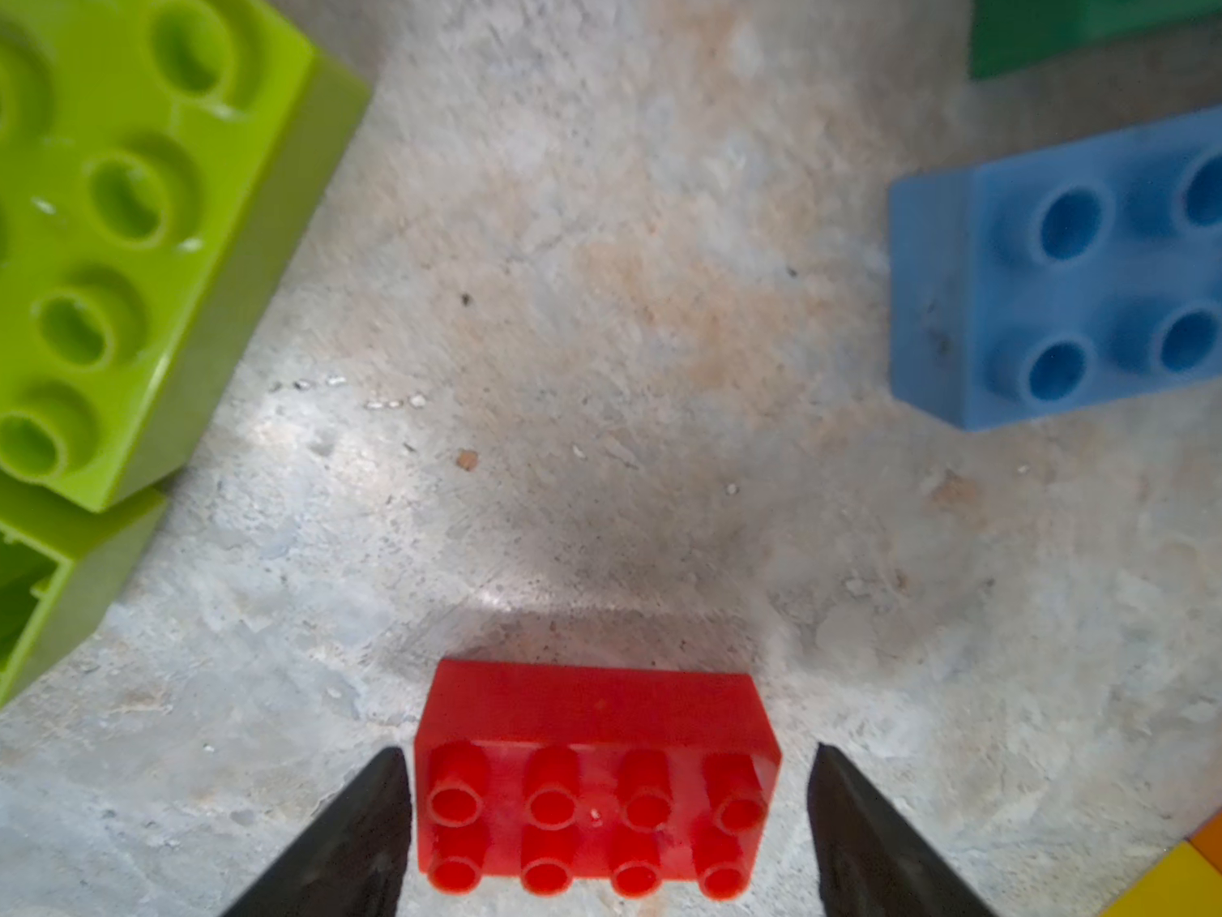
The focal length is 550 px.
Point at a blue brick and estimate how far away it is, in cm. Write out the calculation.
Position in the image: (1172, 253)
Edges: (1125, 131), (1183, 383)
Size in the image = sqrt((1183 - 1125)**2 + (383 - 131)**2) = 259 px
Real size ~ 3.1 cm
Depth = focal length * real size / size in the image = 550 * 3.1 / 259 = 6.6 cm
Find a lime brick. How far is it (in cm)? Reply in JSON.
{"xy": [130, 124], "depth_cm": 6.1}
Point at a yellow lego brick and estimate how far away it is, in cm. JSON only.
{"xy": [1178, 881], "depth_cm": 13.4}
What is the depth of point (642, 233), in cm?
8.5
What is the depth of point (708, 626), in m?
0.11
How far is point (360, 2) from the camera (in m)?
0.07
